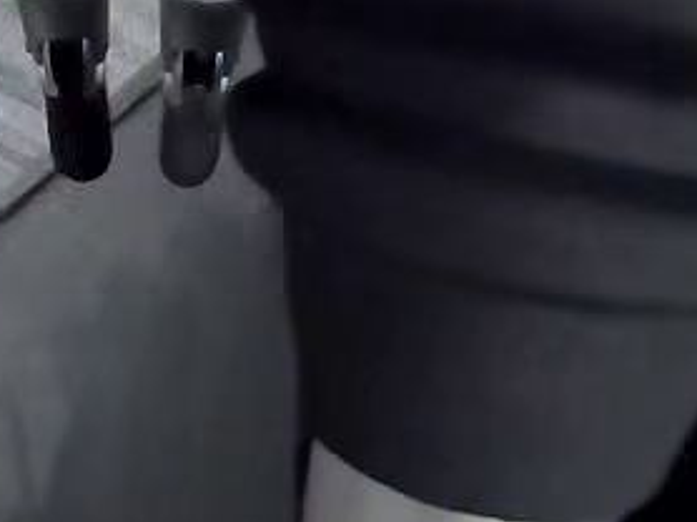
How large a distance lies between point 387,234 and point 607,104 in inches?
0.67

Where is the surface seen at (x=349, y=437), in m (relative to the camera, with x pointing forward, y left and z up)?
(0.071, 0.000, -0.016)

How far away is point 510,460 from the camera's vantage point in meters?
0.066

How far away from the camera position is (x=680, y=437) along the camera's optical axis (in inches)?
2.84

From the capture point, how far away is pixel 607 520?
74 mm

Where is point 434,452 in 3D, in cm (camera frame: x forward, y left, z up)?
(6.7, -0.7, -1.6)

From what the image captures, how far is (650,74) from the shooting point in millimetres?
53

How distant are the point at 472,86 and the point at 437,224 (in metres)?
0.010

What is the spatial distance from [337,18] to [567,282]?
0.026 meters

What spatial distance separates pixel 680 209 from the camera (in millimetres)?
59

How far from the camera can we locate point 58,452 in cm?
20.2

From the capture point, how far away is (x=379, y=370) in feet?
0.215

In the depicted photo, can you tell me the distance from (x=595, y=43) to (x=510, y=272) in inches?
0.64

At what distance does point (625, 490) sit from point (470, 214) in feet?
0.106

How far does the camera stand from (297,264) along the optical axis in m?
0.068

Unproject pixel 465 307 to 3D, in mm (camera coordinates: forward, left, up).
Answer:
(60, -9, -4)

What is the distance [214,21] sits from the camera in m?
0.130
